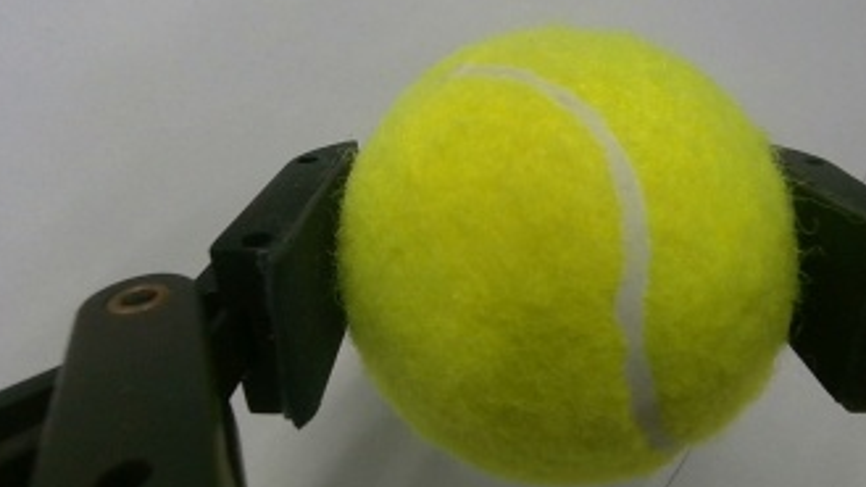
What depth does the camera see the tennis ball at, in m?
I'd estimate 0.071 m.
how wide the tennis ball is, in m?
About 0.068 m across.
